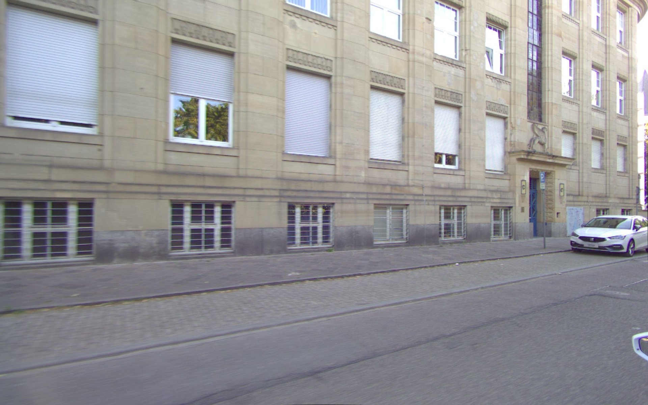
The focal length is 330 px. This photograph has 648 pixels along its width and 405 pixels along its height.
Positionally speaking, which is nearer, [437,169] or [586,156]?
[437,169]

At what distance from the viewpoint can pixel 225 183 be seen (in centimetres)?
932

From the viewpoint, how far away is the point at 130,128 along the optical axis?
8.22 m

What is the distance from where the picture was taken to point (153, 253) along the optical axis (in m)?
8.36

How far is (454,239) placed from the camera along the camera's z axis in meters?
13.9

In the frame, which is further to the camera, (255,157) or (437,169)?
(437,169)

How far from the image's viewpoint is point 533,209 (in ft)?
59.2

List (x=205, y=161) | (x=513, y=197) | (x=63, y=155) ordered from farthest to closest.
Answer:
(x=513, y=197)
(x=205, y=161)
(x=63, y=155)

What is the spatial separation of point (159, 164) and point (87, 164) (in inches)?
60.8

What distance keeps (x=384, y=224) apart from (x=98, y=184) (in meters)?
8.87

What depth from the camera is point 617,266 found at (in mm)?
9304

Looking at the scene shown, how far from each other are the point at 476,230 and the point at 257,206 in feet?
32.7

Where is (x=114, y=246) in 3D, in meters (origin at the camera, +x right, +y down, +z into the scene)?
(-5.06, 0.95, 7.94)

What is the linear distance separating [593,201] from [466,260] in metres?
15.7

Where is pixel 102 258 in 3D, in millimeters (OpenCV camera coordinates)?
(-5302, 1215, 7880)

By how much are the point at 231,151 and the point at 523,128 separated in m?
14.9

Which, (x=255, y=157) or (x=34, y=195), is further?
(x=255, y=157)

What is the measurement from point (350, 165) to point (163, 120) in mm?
5842

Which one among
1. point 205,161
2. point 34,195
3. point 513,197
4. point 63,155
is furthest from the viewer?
point 513,197

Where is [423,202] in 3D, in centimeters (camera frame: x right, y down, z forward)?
(376, -8, 1295)

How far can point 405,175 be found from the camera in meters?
12.9

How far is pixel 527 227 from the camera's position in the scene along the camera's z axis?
1645 cm

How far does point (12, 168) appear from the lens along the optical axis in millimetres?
7125
